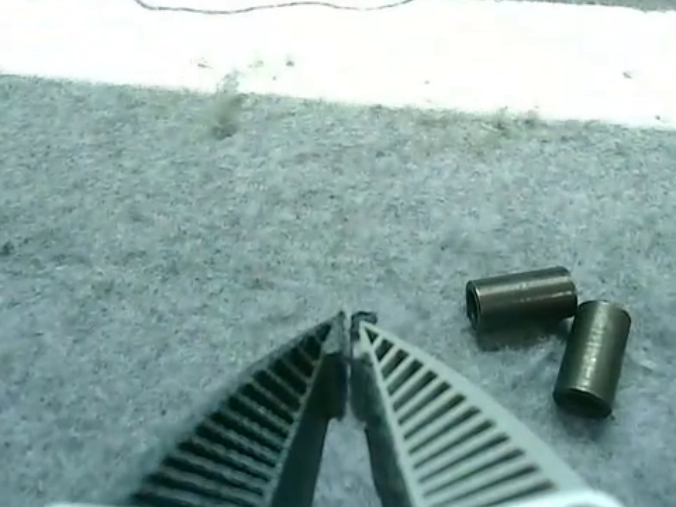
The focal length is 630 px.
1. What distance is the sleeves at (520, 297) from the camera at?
Approx. 0.208 metres.
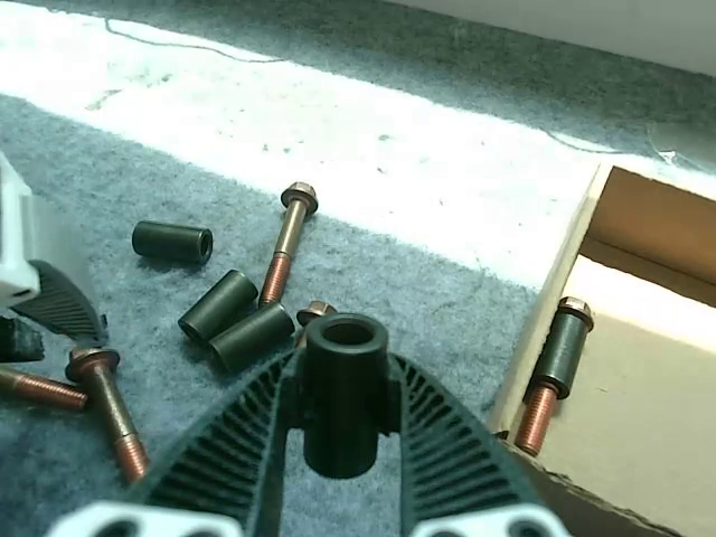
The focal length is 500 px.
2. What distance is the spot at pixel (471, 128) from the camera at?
Approx. 0.336 metres.
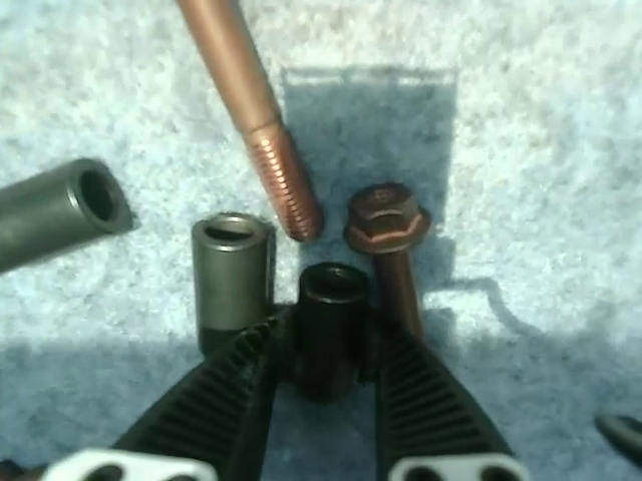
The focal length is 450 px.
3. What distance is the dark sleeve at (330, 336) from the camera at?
Approx. 0.109 metres.
